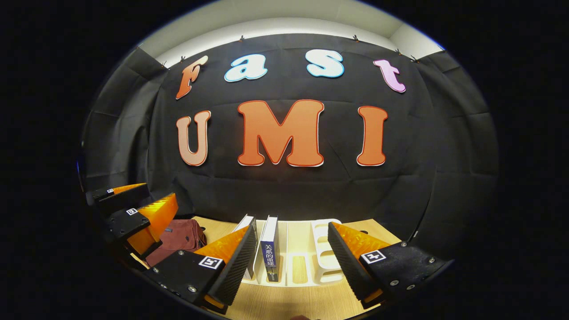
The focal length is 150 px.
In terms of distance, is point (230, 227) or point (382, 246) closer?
point (382, 246)

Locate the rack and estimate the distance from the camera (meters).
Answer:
(326,255), 0.293 meters

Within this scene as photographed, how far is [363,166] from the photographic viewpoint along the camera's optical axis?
54.3 cm

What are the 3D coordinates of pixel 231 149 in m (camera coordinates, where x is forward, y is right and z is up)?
(0.590, -0.236, 0.067)

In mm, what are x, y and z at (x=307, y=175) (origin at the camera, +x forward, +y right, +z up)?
(573, 87, -56)

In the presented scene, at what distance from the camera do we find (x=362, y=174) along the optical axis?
0.55m

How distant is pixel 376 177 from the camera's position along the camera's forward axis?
55.1 centimetres

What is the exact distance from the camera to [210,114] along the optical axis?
571mm

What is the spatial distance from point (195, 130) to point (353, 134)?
72.4cm

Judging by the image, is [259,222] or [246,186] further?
[246,186]

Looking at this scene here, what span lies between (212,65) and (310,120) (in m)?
0.67

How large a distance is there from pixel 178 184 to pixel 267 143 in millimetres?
656

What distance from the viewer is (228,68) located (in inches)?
21.39

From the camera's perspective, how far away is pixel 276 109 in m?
0.54

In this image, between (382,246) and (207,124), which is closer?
(382,246)

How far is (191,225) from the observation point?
45.8 cm

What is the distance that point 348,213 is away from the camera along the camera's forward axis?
616mm

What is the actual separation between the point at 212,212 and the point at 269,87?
2.562 ft
